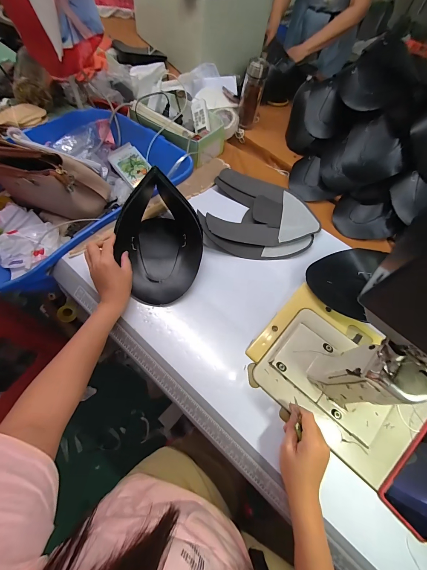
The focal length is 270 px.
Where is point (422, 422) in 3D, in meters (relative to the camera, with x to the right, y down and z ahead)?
(0.344, 0.227, 0.442)

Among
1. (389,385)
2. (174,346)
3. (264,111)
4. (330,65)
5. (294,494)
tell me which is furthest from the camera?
(330,65)

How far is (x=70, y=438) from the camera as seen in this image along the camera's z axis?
102.9 cm

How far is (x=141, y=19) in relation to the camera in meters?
1.262

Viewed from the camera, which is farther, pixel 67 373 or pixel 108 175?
pixel 108 175

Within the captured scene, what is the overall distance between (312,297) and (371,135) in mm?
567

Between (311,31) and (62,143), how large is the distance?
4.558ft

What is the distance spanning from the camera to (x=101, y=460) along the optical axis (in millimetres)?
998

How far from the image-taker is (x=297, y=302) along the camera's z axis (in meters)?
0.531

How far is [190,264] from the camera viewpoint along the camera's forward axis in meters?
0.543

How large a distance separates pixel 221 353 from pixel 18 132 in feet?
2.478

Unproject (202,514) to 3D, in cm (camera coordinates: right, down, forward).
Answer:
(-1.7, 35.1, 41.0)

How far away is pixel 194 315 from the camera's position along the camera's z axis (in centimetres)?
51.1

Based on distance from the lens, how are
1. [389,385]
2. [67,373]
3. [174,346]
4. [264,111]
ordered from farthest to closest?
1. [264,111]
2. [174,346]
3. [67,373]
4. [389,385]

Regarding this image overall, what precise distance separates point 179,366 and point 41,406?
206 mm

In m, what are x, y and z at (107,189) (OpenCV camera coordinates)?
(-0.297, -0.267, 0.748)

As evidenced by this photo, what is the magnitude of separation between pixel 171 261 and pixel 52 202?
14.37 inches

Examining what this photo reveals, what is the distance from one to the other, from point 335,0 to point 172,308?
1.609 m

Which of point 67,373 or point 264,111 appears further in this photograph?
point 264,111

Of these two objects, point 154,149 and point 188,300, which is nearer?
point 188,300

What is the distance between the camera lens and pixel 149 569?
0.216 meters

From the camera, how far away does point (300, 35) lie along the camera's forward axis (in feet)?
4.594

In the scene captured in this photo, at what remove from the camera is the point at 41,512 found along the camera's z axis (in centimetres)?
22.9
